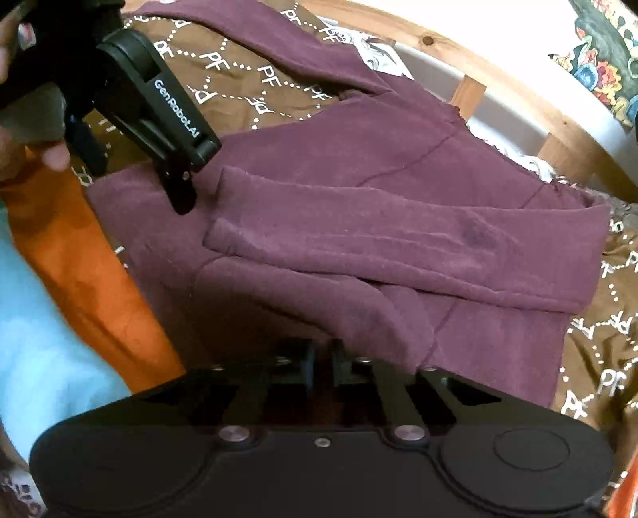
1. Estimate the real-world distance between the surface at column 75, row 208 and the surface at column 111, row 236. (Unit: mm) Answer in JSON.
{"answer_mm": 44}
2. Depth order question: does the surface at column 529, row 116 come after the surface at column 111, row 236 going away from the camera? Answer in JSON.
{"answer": true}
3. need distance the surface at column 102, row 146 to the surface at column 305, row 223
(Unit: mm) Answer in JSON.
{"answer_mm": 207}
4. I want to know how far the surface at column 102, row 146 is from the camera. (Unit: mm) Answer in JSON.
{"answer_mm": 209}
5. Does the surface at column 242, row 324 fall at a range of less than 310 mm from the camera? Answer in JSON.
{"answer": true}
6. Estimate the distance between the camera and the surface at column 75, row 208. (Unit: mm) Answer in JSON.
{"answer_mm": 162}
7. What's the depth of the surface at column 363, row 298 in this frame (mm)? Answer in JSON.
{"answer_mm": 159}
